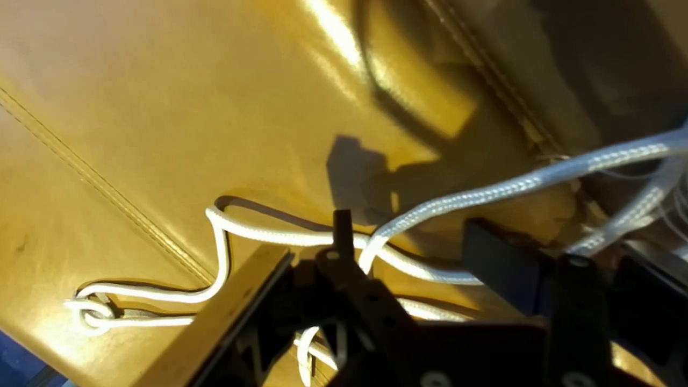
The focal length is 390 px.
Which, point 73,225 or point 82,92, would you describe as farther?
point 73,225

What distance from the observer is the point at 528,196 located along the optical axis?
161mm

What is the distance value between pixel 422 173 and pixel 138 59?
0.147 meters

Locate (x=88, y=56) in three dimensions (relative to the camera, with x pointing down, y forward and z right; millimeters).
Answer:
(-70, 202, -130)

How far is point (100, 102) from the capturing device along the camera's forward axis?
0.708ft

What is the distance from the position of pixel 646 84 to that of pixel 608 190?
0.041 metres

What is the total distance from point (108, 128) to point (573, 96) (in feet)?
0.755

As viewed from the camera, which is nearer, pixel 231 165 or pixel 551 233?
pixel 551 233

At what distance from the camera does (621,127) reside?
0.137 meters

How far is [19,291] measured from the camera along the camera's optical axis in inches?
12.69

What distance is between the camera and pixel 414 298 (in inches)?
8.10

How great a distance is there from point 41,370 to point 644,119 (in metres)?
2.589

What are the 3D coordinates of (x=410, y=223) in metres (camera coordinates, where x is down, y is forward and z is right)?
(0.013, 0.174, 0.030)

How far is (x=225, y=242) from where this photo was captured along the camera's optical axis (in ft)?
0.767

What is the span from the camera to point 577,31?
0.420ft

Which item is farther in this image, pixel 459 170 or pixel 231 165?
pixel 231 165

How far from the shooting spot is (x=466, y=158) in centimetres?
16.2

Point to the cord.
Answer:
[279, 236]
